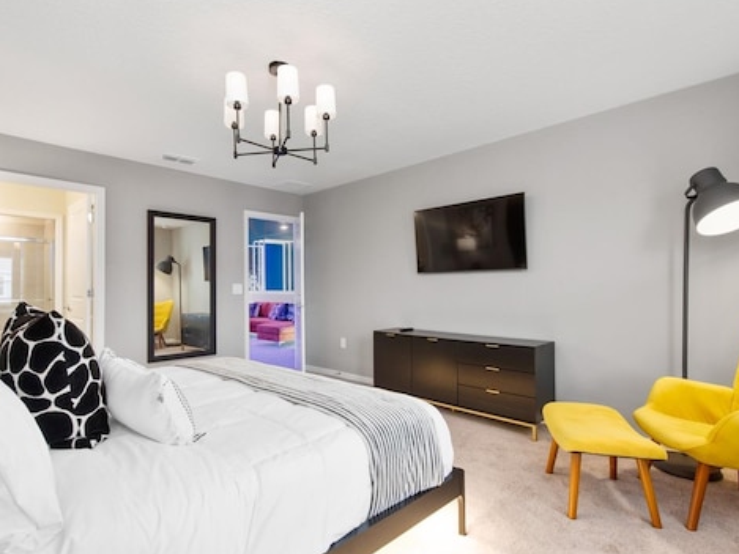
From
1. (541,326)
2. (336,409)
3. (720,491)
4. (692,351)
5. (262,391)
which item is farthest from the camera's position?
(541,326)

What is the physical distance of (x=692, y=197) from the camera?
105 inches

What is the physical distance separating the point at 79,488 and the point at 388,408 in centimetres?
114

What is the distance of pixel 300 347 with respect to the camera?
5.34 metres

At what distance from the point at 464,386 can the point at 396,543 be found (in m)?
1.90

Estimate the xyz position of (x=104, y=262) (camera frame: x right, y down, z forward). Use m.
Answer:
(-2.54, -0.14, 3.94)

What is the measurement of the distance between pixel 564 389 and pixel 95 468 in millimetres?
3330

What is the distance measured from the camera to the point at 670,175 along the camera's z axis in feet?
9.94

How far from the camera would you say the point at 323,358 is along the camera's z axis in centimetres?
546

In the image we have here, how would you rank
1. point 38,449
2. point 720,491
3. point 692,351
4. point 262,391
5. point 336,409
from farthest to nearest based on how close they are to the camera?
1. point 692,351
2. point 720,491
3. point 262,391
4. point 336,409
5. point 38,449

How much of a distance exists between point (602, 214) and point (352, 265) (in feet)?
8.95

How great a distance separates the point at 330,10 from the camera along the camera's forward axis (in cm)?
204

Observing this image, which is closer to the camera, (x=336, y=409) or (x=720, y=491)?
(x=336, y=409)

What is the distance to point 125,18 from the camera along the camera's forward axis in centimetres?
203

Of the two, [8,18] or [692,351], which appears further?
[692,351]

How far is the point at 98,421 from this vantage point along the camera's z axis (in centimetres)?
138

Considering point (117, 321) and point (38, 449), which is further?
point (117, 321)

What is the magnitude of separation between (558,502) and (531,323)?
1.68 metres

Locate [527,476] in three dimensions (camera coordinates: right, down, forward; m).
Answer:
(0.95, 1.21, 2.58)

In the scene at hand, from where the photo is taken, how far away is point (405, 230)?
4.62m

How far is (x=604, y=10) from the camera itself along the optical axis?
2138 millimetres

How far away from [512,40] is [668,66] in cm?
110

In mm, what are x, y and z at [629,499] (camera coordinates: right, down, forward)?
(1380, 1191, 2285)
